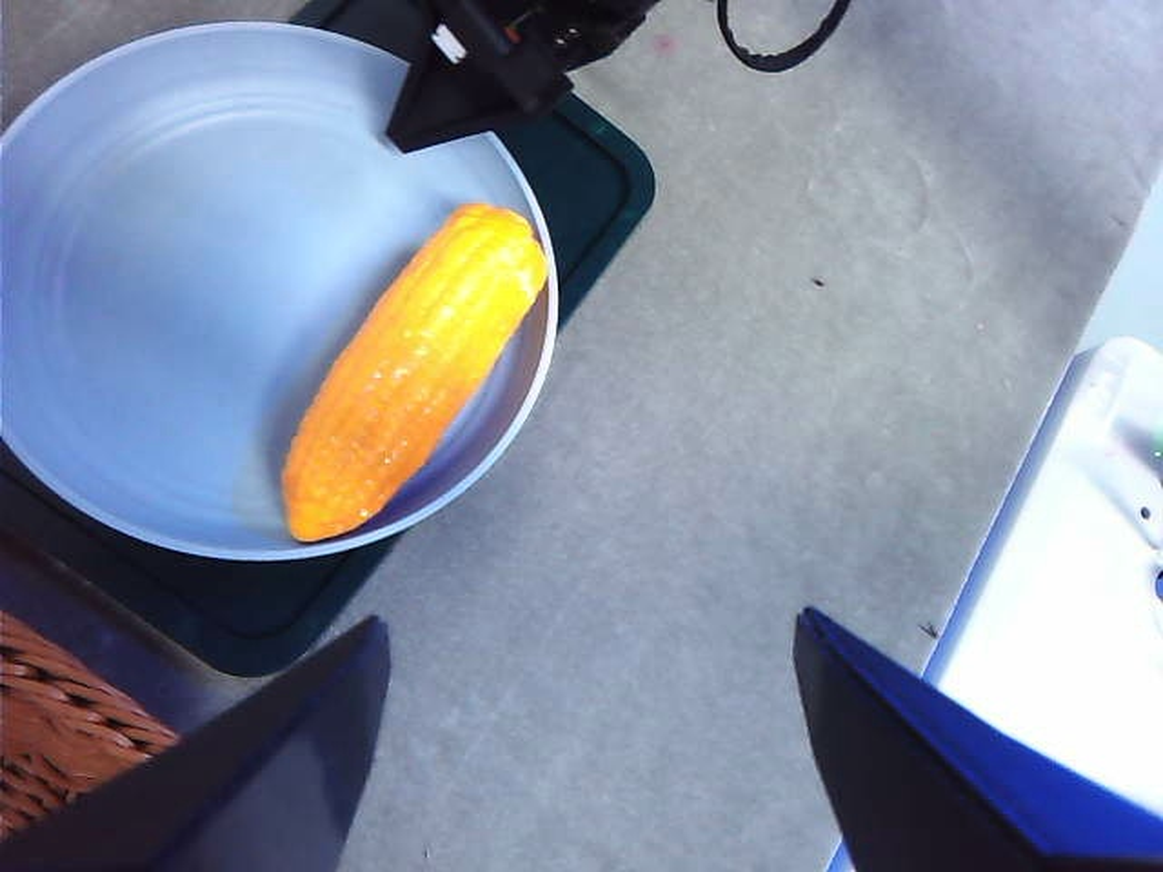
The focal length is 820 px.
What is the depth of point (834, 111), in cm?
41.6
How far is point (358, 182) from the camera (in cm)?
34.3
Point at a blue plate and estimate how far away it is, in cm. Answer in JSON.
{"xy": [166, 273], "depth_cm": 31.6}
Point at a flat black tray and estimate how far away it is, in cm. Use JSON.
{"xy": [609, 173], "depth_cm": 37.4}
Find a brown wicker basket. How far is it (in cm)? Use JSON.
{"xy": [55, 718], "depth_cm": 23.9}
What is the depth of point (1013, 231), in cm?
42.5
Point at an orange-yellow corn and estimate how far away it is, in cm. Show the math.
Position in the image: (415, 364)
Edge pixels: (292, 536), (519, 216)
Apparent size = √((519 − 292)² + (536 − 216)²) = 392 px
True size ≈ 14.2 cm
Depth = focal length × true size / apparent size = 820 × 14.2 / 392 = 29.7 cm
